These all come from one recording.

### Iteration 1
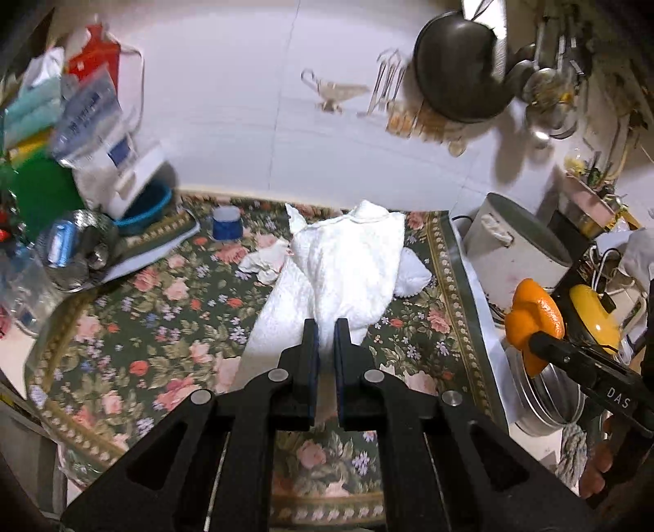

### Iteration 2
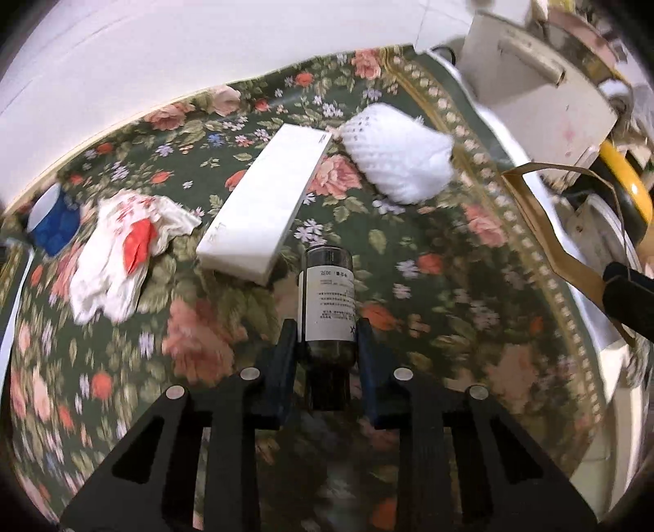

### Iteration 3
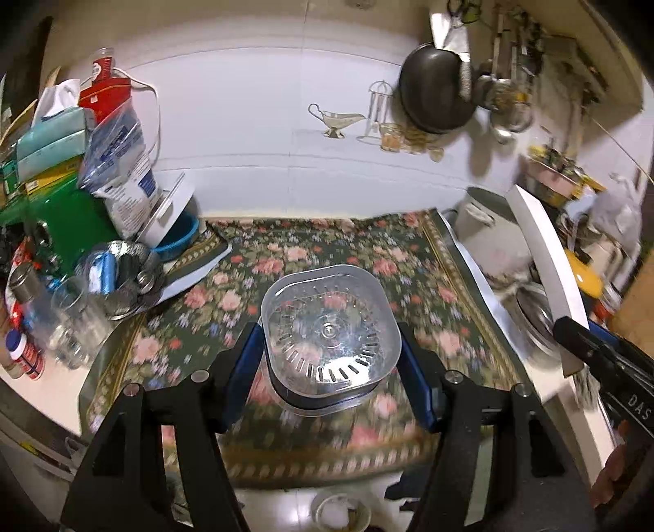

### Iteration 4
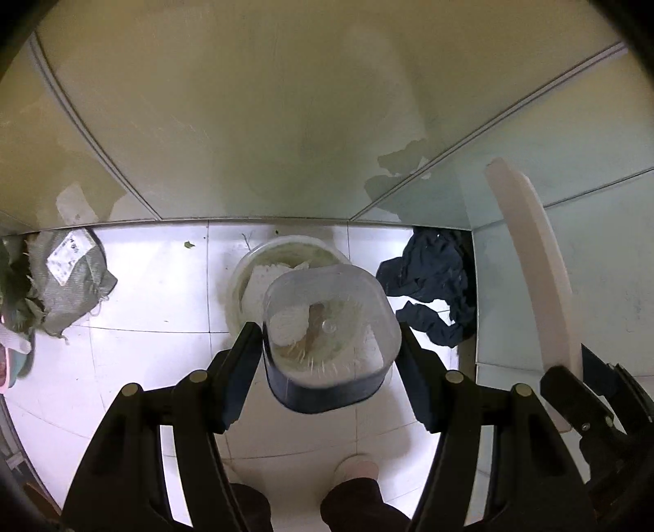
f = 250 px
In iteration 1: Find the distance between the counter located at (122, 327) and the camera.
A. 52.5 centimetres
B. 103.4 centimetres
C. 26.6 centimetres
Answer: C. 26.6 centimetres
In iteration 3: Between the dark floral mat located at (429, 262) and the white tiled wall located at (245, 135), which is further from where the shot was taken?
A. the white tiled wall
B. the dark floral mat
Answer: B. the dark floral mat
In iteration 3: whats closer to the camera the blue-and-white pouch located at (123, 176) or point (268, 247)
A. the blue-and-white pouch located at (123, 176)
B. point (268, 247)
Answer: A. the blue-and-white pouch located at (123, 176)
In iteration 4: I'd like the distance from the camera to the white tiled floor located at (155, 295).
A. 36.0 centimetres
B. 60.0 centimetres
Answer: A. 36.0 centimetres
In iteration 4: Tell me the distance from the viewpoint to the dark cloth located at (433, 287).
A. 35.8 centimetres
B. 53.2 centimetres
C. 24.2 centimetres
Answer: B. 53.2 centimetres
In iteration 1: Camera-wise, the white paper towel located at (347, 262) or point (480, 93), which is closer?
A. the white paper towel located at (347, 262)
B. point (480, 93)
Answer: A. the white paper towel located at (347, 262)
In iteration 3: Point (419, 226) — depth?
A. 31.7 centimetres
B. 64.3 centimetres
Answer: B. 64.3 centimetres
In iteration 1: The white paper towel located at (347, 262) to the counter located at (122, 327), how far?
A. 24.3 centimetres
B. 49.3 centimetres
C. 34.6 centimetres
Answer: C. 34.6 centimetres
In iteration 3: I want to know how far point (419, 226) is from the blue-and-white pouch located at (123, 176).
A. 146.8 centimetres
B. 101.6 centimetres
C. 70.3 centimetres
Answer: C. 70.3 centimetres
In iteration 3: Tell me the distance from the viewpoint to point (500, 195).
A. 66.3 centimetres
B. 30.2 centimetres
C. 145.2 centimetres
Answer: A. 66.3 centimetres
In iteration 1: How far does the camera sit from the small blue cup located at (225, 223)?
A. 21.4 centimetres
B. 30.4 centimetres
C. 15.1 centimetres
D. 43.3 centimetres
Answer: D. 43.3 centimetres
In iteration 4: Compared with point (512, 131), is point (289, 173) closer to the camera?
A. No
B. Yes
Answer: A. No
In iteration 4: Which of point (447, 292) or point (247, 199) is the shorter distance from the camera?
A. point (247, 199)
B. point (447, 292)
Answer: A. point (247, 199)
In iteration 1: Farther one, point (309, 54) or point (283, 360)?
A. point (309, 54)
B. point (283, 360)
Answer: A. point (309, 54)
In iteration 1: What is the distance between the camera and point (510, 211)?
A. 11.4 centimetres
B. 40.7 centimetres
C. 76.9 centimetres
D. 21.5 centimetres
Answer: B. 40.7 centimetres
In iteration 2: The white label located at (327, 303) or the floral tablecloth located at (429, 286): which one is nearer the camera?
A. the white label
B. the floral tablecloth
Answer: A. the white label
